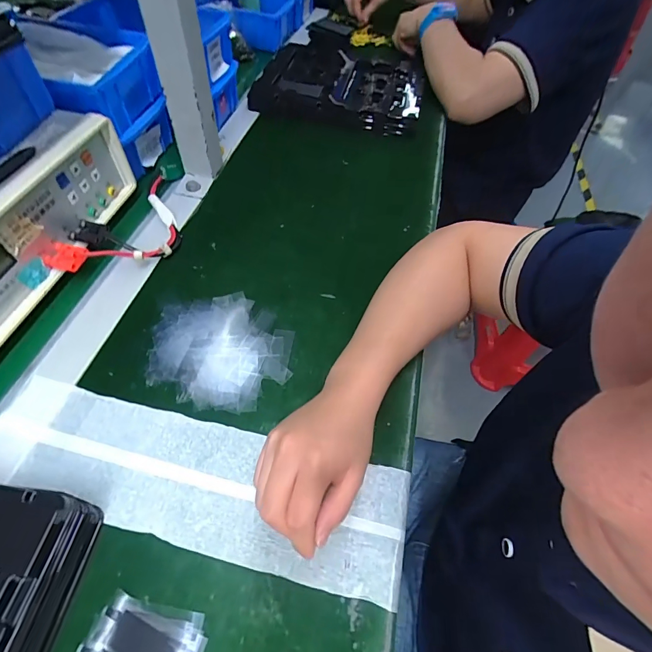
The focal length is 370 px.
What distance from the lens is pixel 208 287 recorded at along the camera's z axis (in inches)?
15.71

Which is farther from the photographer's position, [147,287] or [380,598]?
[147,287]

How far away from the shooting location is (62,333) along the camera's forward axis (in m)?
0.357

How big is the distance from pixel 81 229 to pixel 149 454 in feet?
0.835

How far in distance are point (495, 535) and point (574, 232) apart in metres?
0.234

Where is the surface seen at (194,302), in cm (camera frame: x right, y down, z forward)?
(-13.6, -2.4, 38.5)

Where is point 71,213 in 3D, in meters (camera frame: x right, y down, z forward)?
(-0.261, -0.115, 0.381)

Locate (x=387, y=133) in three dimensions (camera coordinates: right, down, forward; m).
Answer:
(0.094, -0.296, 0.572)

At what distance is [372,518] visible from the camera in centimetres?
28.4

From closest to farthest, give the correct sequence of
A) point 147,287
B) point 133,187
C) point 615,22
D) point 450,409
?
point 147,287
point 133,187
point 615,22
point 450,409

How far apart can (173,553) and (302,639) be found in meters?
0.104

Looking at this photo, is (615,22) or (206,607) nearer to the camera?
(206,607)

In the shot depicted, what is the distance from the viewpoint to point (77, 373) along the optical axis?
13.19 inches

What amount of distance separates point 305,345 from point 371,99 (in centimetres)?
44.9

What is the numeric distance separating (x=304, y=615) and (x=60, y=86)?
1.705ft

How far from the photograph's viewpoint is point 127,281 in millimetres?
394

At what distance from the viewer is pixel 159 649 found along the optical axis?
23.6cm

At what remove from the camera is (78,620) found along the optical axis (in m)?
0.240

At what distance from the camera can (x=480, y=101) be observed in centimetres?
59.1

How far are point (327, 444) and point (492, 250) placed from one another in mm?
243

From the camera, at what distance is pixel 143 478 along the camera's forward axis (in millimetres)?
291

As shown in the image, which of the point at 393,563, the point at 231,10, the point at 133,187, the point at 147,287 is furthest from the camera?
the point at 231,10
